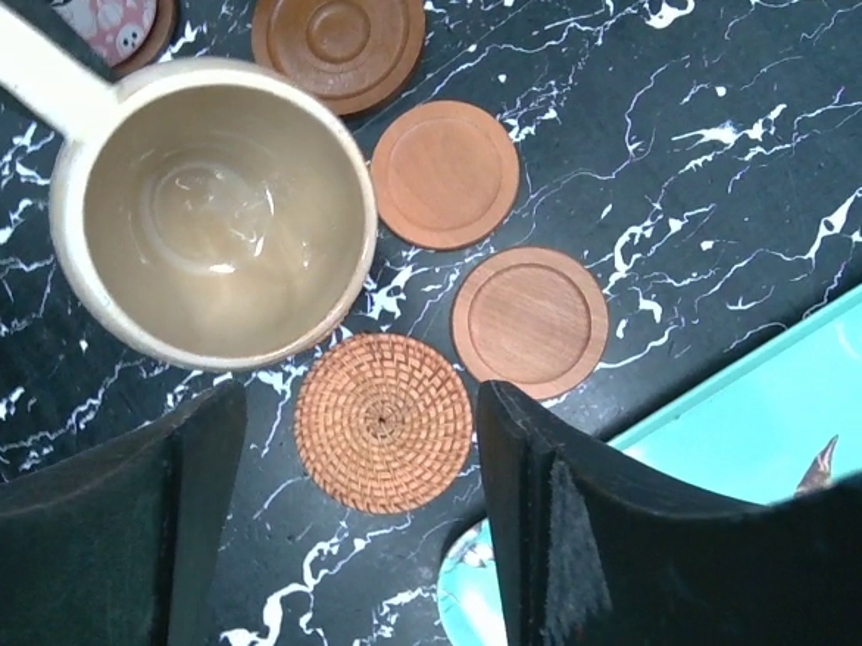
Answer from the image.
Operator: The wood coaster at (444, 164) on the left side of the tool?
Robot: No
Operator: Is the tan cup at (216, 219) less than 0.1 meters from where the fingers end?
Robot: Yes
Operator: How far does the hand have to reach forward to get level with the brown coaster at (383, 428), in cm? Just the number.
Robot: 8.9
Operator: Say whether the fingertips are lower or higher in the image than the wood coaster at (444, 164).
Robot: Lower
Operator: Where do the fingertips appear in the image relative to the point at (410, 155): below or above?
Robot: Below
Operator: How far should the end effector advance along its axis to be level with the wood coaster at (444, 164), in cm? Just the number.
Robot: 21.1
